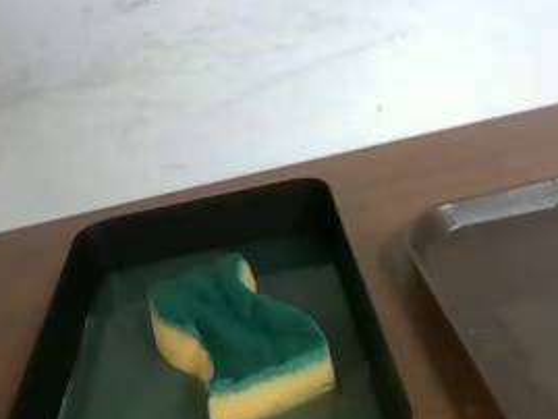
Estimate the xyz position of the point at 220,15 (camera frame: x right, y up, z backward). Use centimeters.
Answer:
(-5.0, 15.9, -57.0)

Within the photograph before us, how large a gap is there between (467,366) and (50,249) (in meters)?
0.37

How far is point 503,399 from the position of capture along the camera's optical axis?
1.040 feet

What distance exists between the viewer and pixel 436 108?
0.63m

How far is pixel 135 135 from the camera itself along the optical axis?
0.60 m

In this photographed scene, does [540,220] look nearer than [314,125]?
Yes

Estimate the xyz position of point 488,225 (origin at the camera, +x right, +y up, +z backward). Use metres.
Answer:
(0.139, -0.012, -0.469)

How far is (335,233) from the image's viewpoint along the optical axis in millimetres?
464

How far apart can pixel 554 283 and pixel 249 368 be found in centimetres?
18.8

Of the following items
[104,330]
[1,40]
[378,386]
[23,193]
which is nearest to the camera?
[378,386]

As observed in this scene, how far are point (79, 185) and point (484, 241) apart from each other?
0.36 metres

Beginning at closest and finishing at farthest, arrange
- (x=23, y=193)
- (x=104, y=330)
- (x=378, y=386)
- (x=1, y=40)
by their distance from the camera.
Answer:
(x=378, y=386) < (x=104, y=330) < (x=1, y=40) < (x=23, y=193)

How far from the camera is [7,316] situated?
1.575 ft

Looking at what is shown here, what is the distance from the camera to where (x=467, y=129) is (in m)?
0.62

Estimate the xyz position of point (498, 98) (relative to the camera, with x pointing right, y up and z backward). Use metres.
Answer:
(0.193, 0.097, -0.631)

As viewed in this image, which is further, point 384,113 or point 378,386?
point 384,113

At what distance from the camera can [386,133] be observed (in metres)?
0.63

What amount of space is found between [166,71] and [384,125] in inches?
7.89

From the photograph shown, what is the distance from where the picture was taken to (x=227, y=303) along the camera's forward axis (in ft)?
1.25

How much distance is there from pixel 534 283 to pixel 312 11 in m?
0.30

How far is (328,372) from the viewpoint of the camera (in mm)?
337

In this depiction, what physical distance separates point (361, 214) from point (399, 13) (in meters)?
0.18
